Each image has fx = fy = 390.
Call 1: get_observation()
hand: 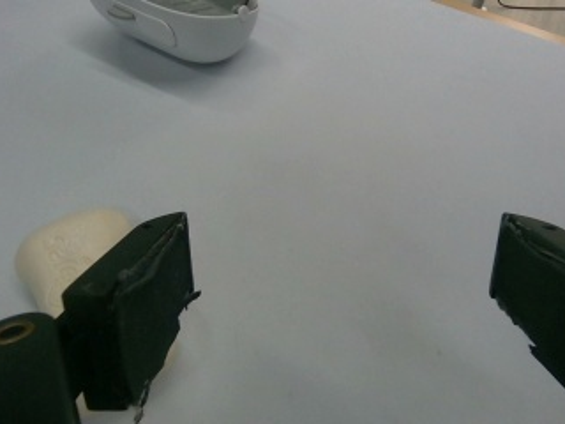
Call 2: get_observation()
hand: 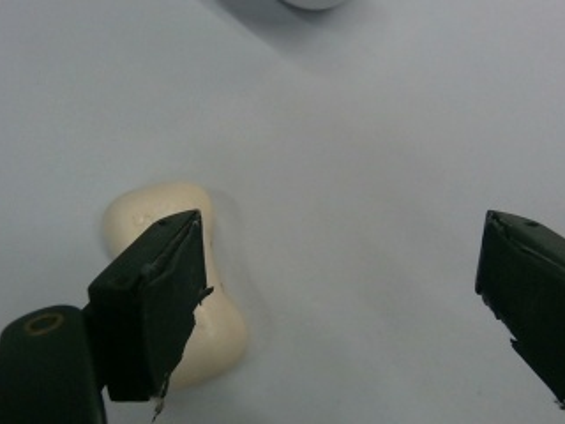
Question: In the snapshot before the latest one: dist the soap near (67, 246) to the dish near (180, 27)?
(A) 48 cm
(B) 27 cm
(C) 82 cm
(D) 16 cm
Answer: D

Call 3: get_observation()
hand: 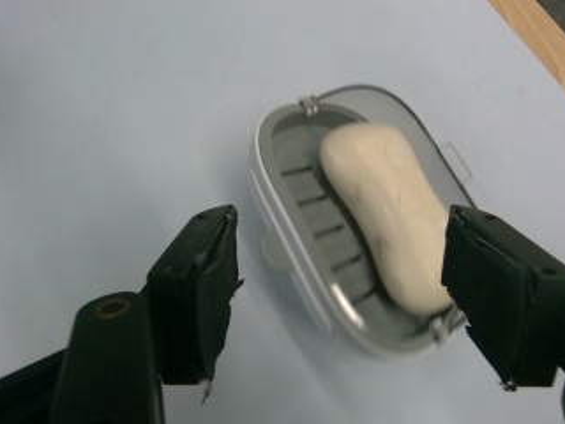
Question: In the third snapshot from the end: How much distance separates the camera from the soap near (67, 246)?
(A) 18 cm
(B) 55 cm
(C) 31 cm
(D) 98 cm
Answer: A

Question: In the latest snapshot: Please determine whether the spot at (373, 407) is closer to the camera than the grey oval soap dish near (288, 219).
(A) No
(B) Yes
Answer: A

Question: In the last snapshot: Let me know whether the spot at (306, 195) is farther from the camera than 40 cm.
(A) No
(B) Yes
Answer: A

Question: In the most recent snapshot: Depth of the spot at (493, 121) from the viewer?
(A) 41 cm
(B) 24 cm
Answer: B

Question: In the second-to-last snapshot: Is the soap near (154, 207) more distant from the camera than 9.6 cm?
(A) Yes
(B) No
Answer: A

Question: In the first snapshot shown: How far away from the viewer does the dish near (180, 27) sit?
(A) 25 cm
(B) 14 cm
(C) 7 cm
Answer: A

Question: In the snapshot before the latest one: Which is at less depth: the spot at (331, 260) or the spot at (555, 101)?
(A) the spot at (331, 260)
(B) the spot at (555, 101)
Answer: A

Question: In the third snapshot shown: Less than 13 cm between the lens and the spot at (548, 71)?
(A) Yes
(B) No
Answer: B

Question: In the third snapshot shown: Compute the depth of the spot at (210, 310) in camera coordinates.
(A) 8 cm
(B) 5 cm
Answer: A

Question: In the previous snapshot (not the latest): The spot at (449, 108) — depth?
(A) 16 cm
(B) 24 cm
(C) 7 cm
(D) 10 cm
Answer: B

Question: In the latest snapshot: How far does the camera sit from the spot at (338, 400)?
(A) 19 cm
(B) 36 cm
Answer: A

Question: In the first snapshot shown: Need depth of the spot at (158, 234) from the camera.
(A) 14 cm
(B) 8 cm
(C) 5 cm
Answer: B

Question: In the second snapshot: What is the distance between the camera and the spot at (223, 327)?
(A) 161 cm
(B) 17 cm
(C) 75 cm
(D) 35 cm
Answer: B

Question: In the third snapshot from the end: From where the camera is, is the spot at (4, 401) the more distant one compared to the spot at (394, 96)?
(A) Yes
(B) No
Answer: B

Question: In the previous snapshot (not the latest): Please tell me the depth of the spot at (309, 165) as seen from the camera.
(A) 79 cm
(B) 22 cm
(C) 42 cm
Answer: B

